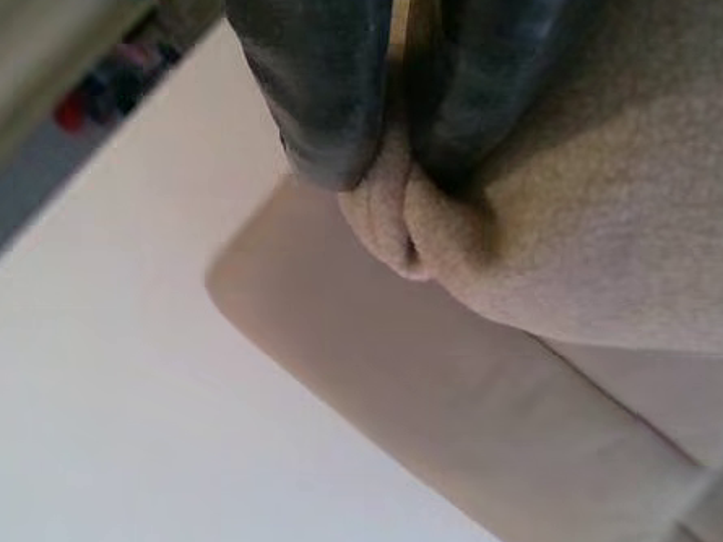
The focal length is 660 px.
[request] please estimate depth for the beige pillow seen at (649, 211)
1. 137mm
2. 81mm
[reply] 2
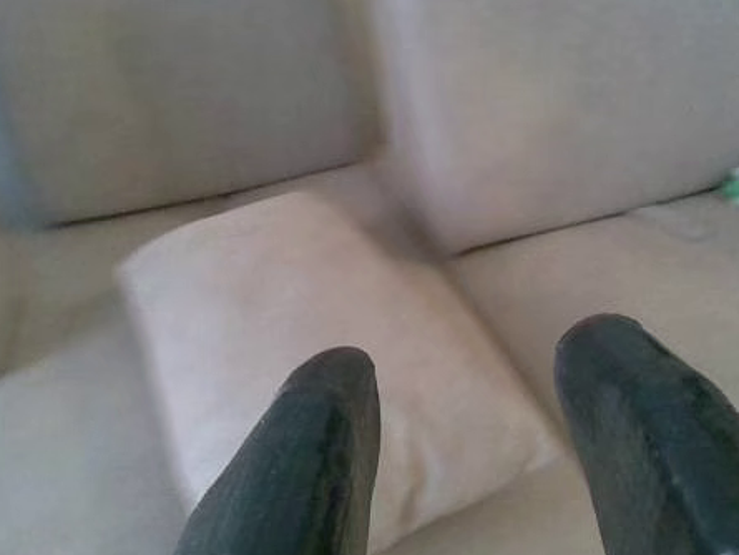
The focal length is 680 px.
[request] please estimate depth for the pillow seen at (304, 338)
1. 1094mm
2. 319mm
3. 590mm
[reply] 3
